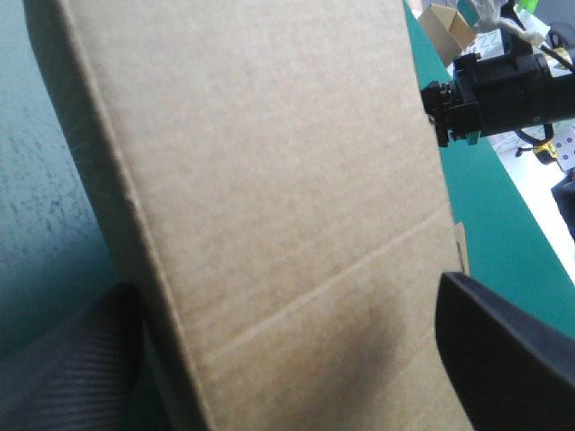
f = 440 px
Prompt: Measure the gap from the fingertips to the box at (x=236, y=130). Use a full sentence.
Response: The box at (x=236, y=130) sits 5.0 centimetres from the gripper's fingertips.

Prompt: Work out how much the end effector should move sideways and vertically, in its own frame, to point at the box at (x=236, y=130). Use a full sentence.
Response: The alignment correction needed for the box at (x=236, y=130) in the gripper frame is 1.4 centimetres left and 4.6 centimetres up.

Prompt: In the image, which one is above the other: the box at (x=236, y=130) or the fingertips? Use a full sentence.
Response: The box at (x=236, y=130) appears above the fingertips in the image.

